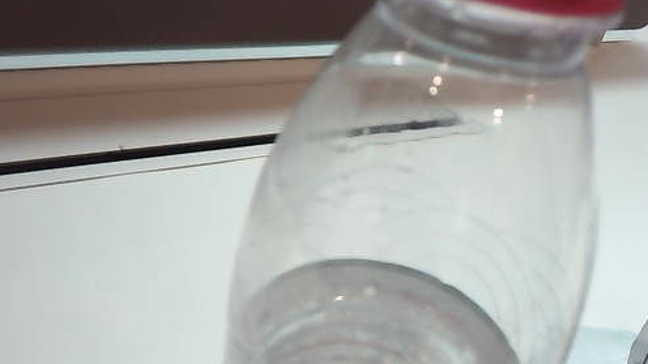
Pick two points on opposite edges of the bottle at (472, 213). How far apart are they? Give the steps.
Physical size ~ 23.7 cm
Endpoints: (259, 182), (593, 231)
Apparent size = sqrt((593 - 259)**2 + (231 - 182)**2) = 338 px
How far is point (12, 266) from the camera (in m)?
0.303
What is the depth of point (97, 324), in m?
0.282
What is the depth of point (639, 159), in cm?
52.8
